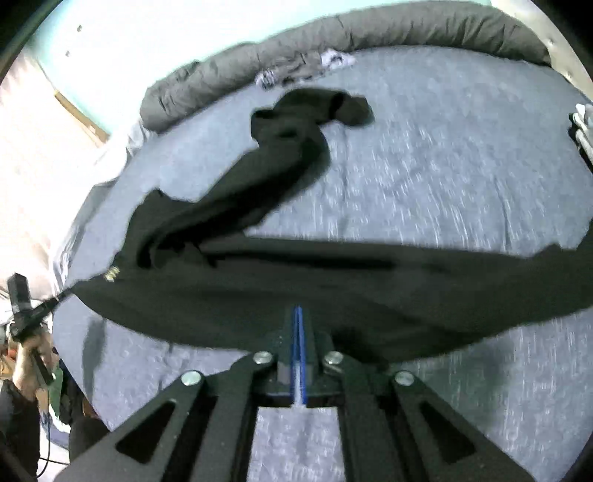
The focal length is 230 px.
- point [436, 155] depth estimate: 195 millimeters
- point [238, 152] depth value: 292 millimeters
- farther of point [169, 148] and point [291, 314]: Point [169, 148]
